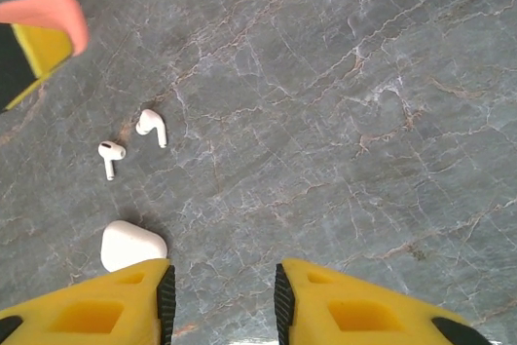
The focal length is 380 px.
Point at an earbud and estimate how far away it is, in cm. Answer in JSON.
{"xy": [149, 121], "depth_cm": 30.3}
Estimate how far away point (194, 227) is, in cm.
29.8
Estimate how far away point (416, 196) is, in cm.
22.9
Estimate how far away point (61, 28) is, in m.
0.259
